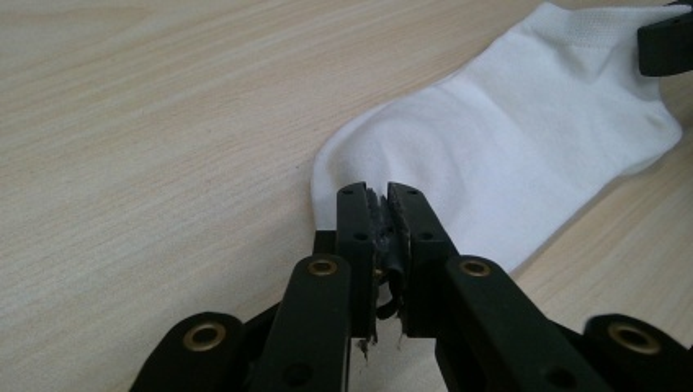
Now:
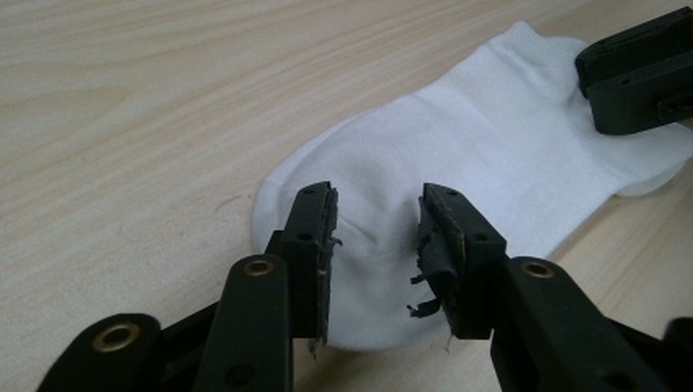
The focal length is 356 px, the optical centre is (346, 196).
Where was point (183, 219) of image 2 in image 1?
[192, 112]
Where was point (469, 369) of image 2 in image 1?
hidden
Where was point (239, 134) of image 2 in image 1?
[240, 53]
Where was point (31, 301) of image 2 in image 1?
[74, 158]
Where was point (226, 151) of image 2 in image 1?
[228, 64]
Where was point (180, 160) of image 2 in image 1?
[190, 68]
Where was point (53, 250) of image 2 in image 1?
[89, 125]
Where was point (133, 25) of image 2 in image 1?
out of view
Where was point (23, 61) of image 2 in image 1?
out of view
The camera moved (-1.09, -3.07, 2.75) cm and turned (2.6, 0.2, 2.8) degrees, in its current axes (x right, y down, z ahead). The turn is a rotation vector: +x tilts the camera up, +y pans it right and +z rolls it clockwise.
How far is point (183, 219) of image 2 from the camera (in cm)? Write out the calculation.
In image 1: (192, 112)
Lens distortion: small
Without the rotation = (192, 112) rotated by (-2.6, -0.2, -2.8) degrees = (188, 136)
Parallax in y = 136 − 219 = -83 px
Pixels from centre = 136 − 196 = -60 px
Depth = (focal length × move down − pixels from centre × move ahead) / parallax = (356 × (-3.07) − (-60) × 2.75) / (-83) = (-1092.92 − (-165)) / (-83) = -927.92 / (-83) = 11.2 cm
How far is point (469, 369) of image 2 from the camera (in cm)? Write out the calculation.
In image 1: hidden, so can't triangulate
Depth ≈ 10.5 cm
